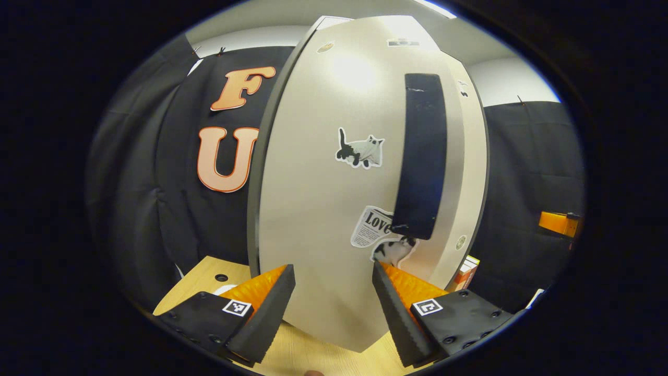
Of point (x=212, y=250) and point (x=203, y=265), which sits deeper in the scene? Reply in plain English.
Point (x=212, y=250), I'd say.
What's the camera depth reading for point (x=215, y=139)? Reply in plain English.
I'd say 0.549 m.
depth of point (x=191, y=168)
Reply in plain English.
Somewhere near 0.538 m.
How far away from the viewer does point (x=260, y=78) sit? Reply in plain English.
It's about 0.567 m away.
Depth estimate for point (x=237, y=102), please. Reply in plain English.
Roughly 0.557 m.
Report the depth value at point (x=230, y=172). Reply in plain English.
About 0.592 m.
